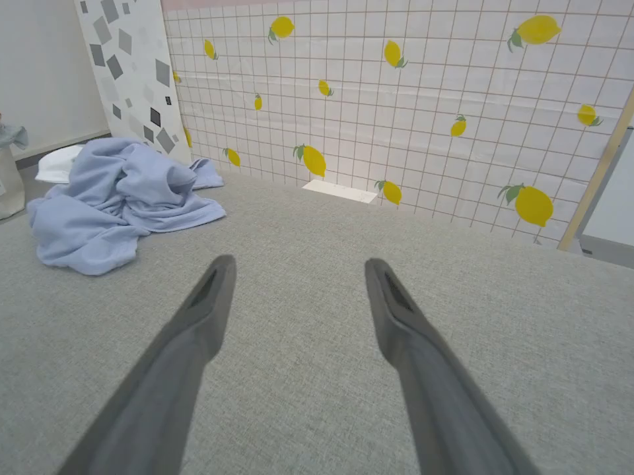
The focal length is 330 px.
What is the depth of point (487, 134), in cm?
73.0
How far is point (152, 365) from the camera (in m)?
0.066
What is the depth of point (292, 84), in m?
0.926
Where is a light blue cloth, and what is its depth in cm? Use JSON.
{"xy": [126, 198], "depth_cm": 36.6}
